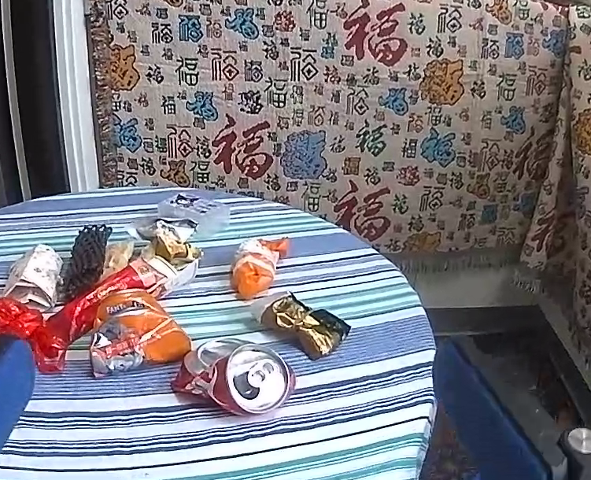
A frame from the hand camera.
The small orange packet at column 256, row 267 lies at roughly 0.52 m from the camera.
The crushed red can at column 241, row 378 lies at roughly 0.35 m from the camera.
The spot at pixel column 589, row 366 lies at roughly 0.81 m from the camera.
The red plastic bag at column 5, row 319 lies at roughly 0.37 m from the camera.
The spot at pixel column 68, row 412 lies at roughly 0.33 m from the camera.
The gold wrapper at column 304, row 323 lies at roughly 0.45 m from the camera.
